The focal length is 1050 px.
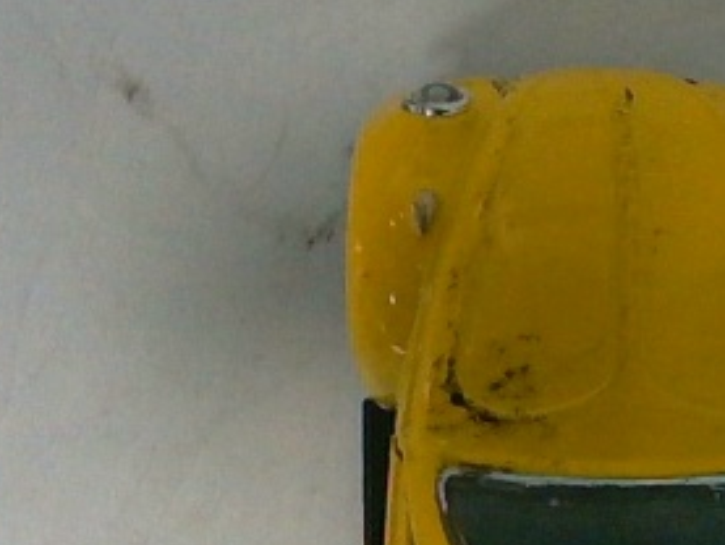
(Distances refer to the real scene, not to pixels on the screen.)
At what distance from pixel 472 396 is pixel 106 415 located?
48mm

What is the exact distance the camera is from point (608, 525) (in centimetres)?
7.6

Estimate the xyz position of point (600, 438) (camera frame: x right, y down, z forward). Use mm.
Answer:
(18, 13, 79)

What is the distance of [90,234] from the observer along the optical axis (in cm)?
11.3

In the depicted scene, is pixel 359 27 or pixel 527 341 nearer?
pixel 527 341

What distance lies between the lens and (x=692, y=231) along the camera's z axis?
8.2cm

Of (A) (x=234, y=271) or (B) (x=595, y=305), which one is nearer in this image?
(B) (x=595, y=305)

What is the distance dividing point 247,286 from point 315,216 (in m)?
0.010

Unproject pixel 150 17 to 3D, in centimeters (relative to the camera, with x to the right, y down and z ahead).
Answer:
(-2.2, -2.6, 11.3)

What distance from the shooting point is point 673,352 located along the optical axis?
0.261ft

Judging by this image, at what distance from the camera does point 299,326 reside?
0.368ft

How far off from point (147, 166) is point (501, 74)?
39mm

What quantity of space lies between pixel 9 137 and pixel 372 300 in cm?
4.8

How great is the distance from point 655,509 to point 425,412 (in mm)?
19

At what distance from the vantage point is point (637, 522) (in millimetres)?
76

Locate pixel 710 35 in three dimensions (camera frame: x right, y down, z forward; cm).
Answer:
(3.8, -2.6, 11.4)

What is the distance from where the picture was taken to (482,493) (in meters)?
0.078

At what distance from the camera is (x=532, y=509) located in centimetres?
7.7

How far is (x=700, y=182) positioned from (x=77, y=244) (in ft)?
0.211

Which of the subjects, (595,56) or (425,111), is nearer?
(425,111)

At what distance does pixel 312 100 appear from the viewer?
113mm
